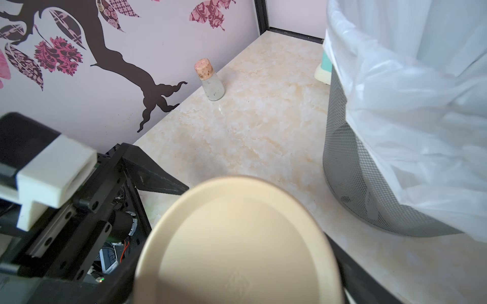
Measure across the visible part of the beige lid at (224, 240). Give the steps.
Actual size ≈ 7.4 cm
Edges: (147, 240), (327, 240)
Size in pixels = 327 - 147 = 180 px
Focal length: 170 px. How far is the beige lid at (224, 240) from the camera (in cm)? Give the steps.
Depth = focal length × actual size / size in pixels = 170 × 7.4 / 180 = 7.0 cm
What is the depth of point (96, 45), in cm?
45.8
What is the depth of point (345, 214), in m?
0.30
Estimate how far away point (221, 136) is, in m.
0.48
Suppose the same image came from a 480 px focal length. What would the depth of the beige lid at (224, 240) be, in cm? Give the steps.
Depth = focal length × actual size / size in pixels = 480 × 7.4 / 180 = 19.7 cm
